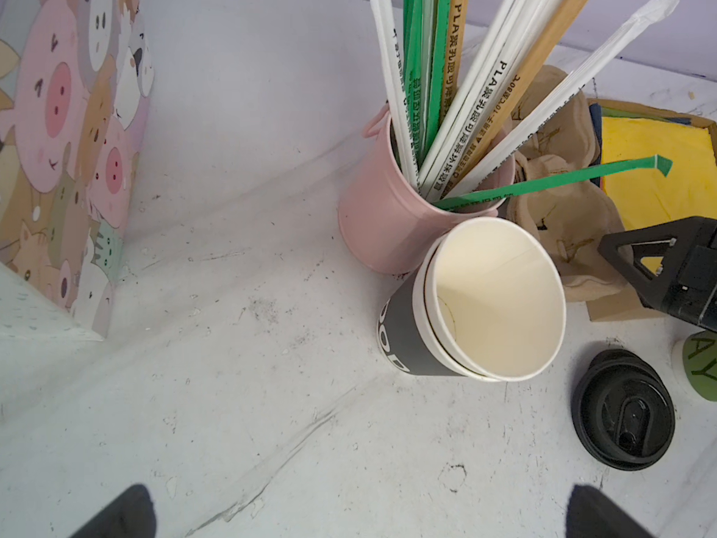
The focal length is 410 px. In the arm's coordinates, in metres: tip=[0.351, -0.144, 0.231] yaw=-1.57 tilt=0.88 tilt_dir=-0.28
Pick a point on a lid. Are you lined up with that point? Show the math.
Lid: pixel (622, 405)
Spot straight below the gripper: (269, 468)
Offset right in the image ≈ 0.294 m
Offset up in the image ≈ 0.044 m
Image right, in the arm's axes = (cos(yaw), sin(yaw)) = (cos(-1.57), sin(-1.57)) = (0.001, -1.000)
Image up, in the arm's axes = (-sin(yaw), cos(yaw)) = (1.000, 0.001)
Move = offset right × image right + offset up × image up = 0.294 × (0.001, -1.000) + 0.044 × (1.000, 0.001) = (0.044, -0.294) m
Target = tip + move = (0.351, -0.144) + (0.044, -0.294) = (0.395, -0.438) m
Distance to move = √(0.044² + (-0.294)²) = 0.297 m
Lined up (within 0.02 m)? 0.297 ≥ 0.02, so no
